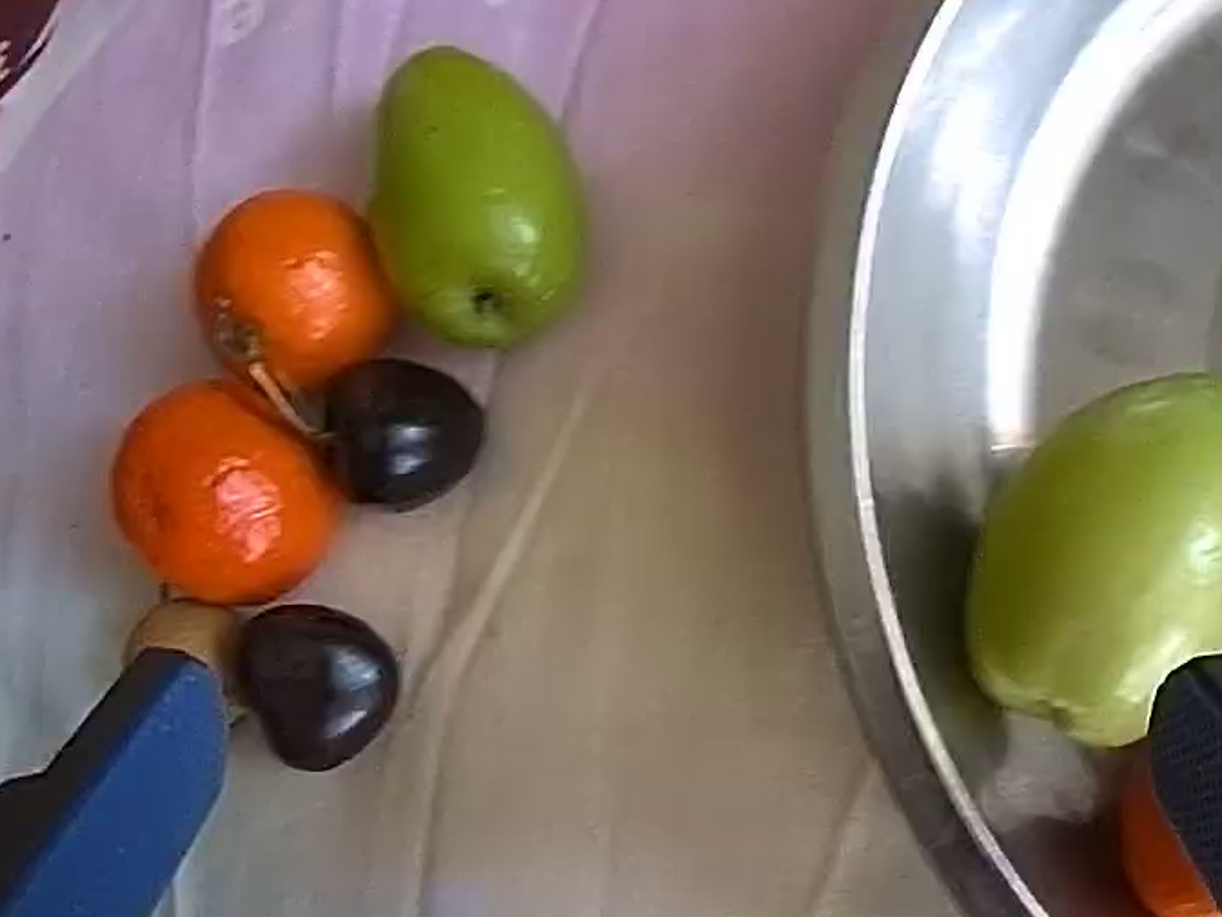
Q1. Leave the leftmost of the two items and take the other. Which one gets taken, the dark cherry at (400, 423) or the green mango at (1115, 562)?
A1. The green mango.

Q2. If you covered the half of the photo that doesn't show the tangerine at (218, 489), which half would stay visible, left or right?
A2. Left.

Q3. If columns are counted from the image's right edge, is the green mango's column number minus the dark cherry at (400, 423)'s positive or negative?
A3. Negative.

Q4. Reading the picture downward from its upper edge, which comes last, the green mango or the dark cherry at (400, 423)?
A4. The green mango.

